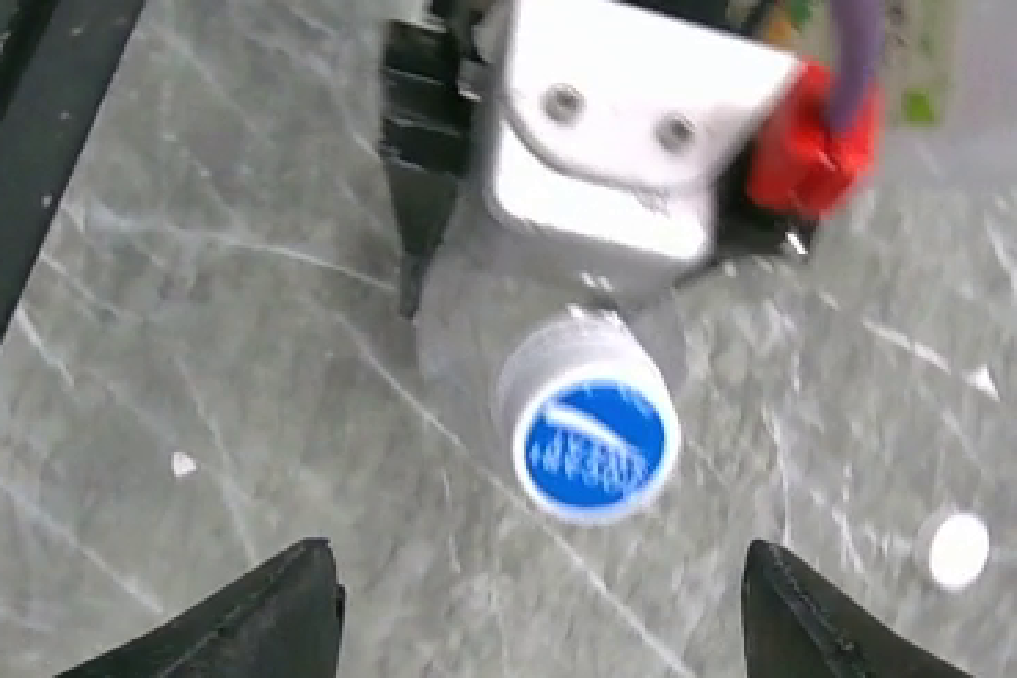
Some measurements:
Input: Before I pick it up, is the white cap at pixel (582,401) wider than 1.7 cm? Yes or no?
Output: yes
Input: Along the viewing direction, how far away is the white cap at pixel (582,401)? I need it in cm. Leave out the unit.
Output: 18
